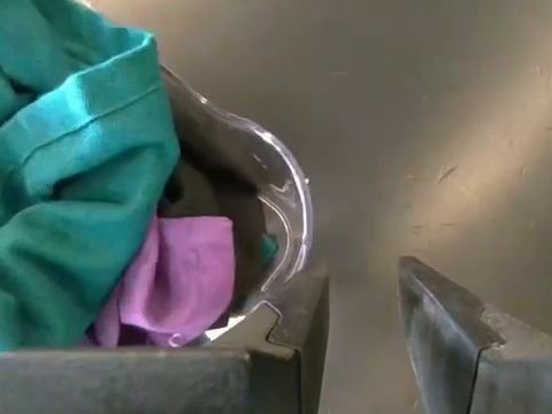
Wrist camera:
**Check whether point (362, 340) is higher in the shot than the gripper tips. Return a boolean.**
false

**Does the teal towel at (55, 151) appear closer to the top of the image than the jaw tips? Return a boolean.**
true

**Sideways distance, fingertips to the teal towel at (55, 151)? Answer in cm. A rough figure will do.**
9 centimetres left

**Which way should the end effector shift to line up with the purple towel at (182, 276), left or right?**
left

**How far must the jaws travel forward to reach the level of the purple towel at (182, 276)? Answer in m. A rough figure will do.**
0.02 metres

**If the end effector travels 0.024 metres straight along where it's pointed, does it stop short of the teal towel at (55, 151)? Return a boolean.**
false

